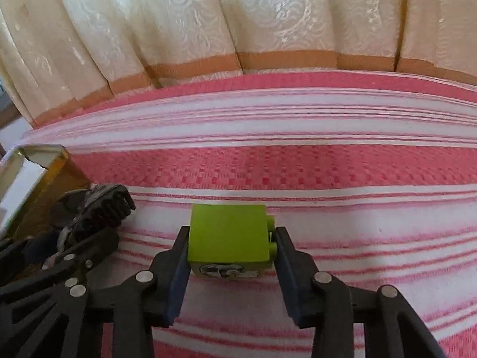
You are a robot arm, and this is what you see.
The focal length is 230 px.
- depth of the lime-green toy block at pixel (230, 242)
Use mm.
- Looks like 103 mm.
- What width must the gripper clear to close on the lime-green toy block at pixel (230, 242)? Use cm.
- I'd say 3.9 cm.
